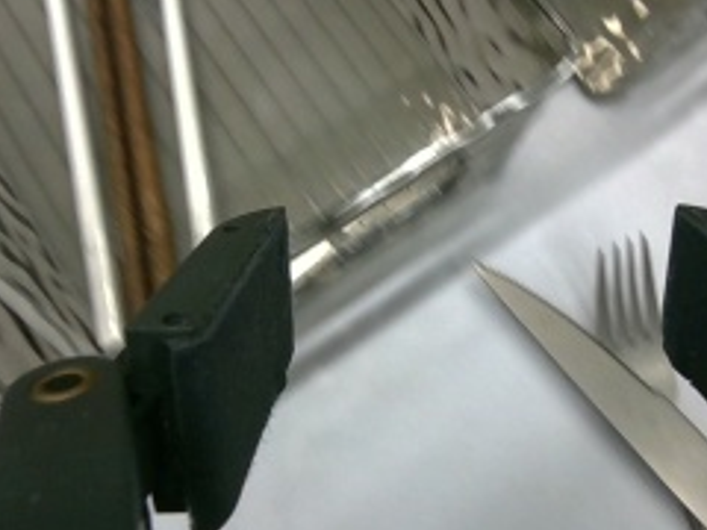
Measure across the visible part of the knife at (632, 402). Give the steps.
Real size ≈ 1.6 cm
Opposite edges: (609, 423), (647, 390)
Size in pixels = sqrt((647 - 609)^2 + (423 - 390)^2) = 50 px
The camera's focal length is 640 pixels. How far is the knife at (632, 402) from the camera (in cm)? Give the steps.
Distance = focal length * real size / size in pixels = 640 * 1.6 / 50 = 20.5 cm
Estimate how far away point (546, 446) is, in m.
0.21
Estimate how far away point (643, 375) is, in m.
0.21
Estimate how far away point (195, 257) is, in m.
0.08
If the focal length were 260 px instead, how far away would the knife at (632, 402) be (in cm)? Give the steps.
Distance = focal length * real size / size in pixels = 260 * 1.6 / 50 = 8.3 cm
